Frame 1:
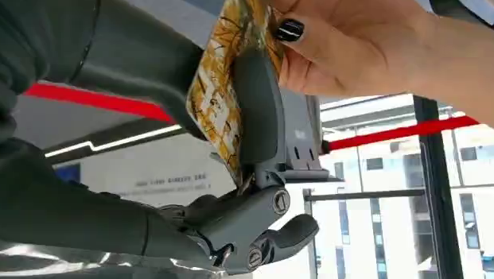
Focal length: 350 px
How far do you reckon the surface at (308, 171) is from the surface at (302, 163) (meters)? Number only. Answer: 0.03
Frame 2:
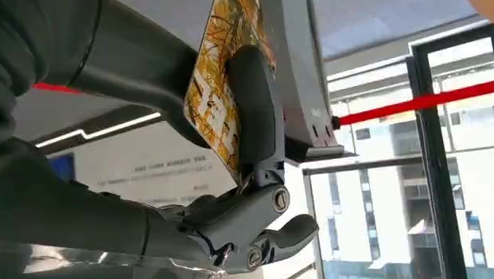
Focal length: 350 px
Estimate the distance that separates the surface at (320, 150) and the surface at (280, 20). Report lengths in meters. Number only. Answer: 0.52
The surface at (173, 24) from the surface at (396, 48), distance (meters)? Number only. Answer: 2.03
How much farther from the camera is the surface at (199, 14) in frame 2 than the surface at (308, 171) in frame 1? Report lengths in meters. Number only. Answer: 1.02
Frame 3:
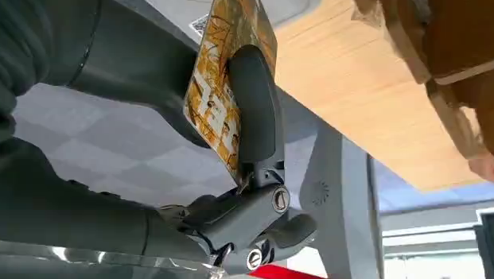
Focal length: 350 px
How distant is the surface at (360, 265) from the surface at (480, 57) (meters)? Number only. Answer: 1.19
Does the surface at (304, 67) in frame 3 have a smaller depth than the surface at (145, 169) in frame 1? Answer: Yes.
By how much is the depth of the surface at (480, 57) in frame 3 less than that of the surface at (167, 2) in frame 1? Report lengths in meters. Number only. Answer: 1.84
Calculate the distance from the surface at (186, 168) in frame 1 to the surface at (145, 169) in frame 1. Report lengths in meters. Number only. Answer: 0.64
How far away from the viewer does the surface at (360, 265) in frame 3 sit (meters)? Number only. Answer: 1.15
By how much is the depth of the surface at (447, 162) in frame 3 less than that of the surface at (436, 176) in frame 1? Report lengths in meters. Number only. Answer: 2.36
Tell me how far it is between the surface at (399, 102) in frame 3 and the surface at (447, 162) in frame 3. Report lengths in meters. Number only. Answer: 0.17
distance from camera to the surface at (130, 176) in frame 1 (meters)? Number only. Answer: 3.89
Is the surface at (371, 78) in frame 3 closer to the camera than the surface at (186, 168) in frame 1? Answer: Yes.
